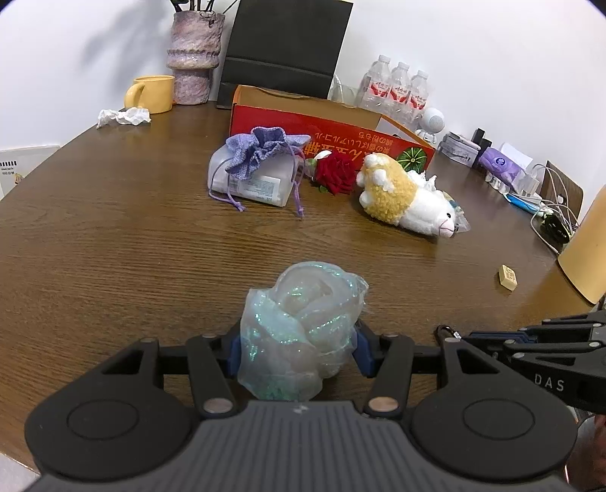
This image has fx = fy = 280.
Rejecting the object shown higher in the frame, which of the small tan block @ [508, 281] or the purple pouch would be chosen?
the small tan block
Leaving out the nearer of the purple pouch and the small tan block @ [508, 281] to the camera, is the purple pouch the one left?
yes
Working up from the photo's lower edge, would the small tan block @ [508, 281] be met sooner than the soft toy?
yes
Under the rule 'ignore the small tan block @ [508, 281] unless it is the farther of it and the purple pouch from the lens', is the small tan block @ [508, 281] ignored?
yes
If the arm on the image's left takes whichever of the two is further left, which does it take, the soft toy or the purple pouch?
the soft toy
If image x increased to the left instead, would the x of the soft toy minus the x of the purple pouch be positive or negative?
positive
